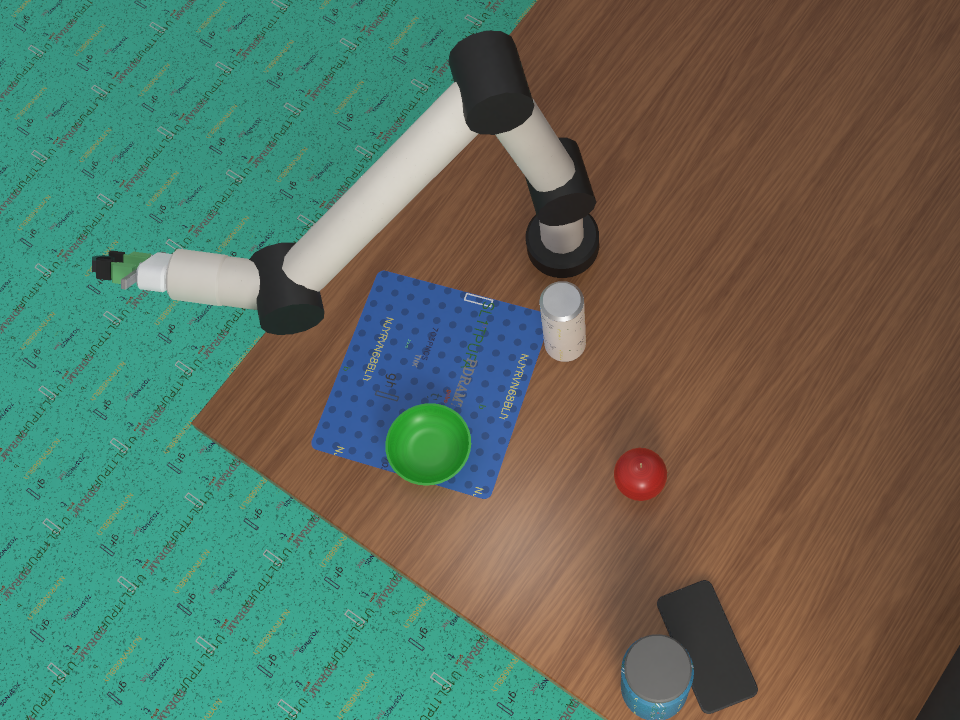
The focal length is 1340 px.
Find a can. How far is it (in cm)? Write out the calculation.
Position in the image: (563, 321)
Opposite edges: (542, 322), (584, 320)
Size in pixels = √((584 - 542)² + (322 - 320)²) = 42 px
True size ≈ 5.1 cm
Depth = focal length · true size / size in pixels = 1340 · 5.1 / 42 = 162.7 cm
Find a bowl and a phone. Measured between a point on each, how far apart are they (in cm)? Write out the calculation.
Bowl: pixel (428, 444), depth ≈ 167.6 cm
Phone: pixel (708, 646), depth ≈ 154.7 cm
Gap in the image plane ≈ 39.8 cm
Depth gap = 167.6 - 154.7 = 12.9 cm
Total distance = √(gap in the image plane² + depth gap²) = √(39.8² + 12.9²) = 41.8 cm
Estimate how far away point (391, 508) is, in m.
1.653
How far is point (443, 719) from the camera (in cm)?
220.1
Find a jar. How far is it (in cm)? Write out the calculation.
Position in the image: (656, 677)
Opposite edges: (621, 677), (693, 677)
Size in pixels = 693 - 621 = 72 px
True size ≈ 7.5 cm
Depth = focal length · true size / size in pixels = 1340 · 7.5 / 72 = 139.6 cm
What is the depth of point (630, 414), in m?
1.672
